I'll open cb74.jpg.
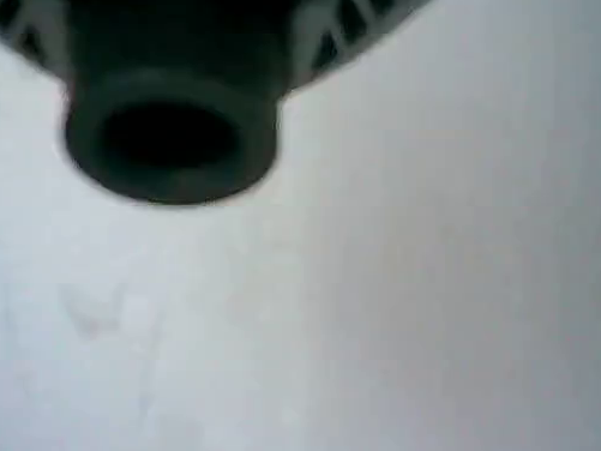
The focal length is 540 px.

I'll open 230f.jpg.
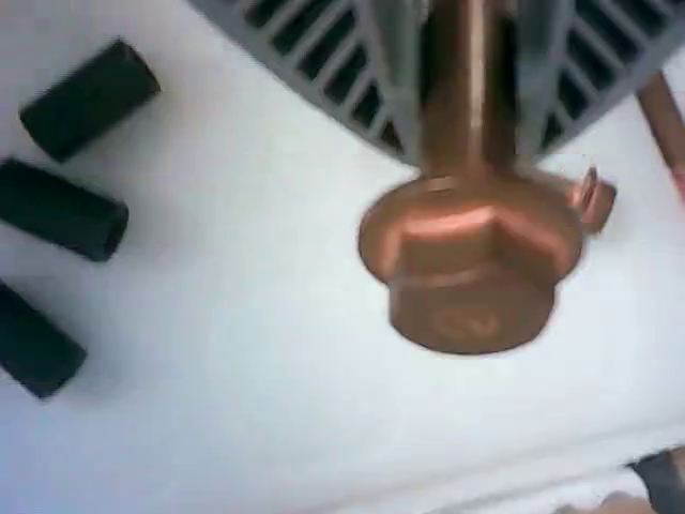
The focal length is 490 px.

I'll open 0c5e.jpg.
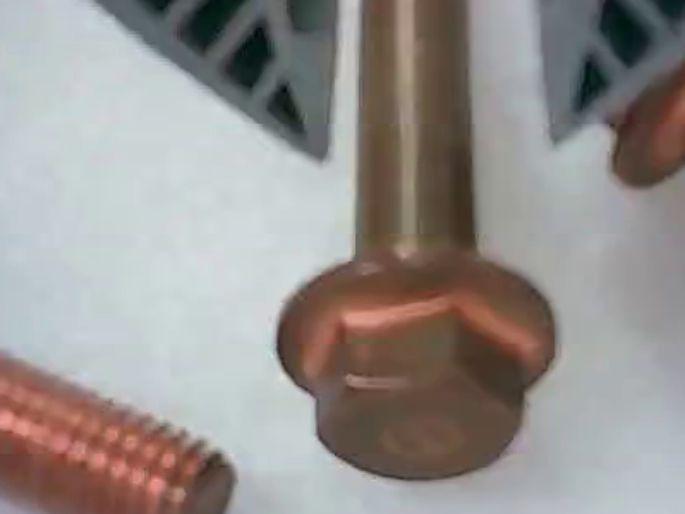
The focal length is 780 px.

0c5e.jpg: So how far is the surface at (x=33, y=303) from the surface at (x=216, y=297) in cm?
~3.6 cm

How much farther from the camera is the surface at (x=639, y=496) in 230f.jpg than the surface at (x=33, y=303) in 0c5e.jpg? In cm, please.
14.8 cm

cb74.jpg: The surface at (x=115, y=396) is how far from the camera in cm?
~22.7 cm

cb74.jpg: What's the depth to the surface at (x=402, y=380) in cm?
~22.7 cm

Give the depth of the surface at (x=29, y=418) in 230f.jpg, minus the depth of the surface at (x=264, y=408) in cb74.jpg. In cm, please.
6.4 cm

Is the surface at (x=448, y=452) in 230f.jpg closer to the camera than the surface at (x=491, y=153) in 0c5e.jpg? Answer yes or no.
No

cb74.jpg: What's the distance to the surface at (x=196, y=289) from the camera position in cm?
~23.1 cm

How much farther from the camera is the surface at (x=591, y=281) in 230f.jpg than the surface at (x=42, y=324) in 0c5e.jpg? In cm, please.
14.5 cm

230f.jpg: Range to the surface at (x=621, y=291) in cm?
~29.4 cm

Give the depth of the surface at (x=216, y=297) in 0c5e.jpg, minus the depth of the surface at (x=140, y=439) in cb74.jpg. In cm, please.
-7.3 cm

